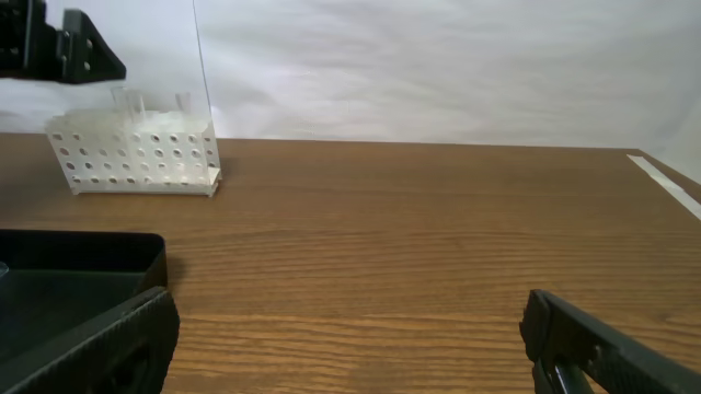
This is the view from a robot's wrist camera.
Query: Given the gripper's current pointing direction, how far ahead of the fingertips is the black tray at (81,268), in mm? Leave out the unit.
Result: 157
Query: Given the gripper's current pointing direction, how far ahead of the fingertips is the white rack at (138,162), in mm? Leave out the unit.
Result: 308
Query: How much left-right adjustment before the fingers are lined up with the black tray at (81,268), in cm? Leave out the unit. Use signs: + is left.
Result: 26.3
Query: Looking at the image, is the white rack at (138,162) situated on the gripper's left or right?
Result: left
